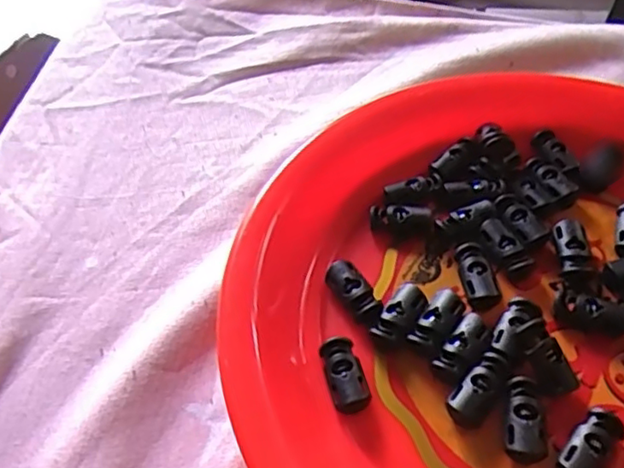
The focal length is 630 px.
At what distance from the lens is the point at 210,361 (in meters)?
0.249

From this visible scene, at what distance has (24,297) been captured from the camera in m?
0.265

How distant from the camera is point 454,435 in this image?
225 mm

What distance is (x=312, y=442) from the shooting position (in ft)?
0.717

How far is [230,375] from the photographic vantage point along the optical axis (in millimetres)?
222

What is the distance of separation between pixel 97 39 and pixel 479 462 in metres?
0.315

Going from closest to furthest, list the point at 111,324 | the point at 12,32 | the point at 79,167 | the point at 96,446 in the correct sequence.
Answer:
the point at 96,446 → the point at 111,324 → the point at 79,167 → the point at 12,32

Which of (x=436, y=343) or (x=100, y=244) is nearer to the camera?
(x=436, y=343)

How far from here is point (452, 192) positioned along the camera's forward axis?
0.287 metres

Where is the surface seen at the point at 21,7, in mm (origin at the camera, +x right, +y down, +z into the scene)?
(-406, -318, 870)

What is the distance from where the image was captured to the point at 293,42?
369 mm

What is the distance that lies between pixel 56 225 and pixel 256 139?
10.6 centimetres

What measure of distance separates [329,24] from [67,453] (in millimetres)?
275

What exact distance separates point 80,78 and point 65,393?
189 mm

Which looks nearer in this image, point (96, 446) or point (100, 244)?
point (96, 446)

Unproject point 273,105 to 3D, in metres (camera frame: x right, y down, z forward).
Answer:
(-0.021, -0.071, 0.341)

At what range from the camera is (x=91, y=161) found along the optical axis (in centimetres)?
31.4

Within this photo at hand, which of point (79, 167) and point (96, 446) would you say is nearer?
point (96, 446)

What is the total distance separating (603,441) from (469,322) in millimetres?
59

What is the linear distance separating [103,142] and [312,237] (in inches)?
5.10

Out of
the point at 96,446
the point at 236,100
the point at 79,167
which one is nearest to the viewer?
the point at 96,446

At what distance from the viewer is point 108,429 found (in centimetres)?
22.8

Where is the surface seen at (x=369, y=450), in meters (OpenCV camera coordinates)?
(0.021, 0.077, 0.225)
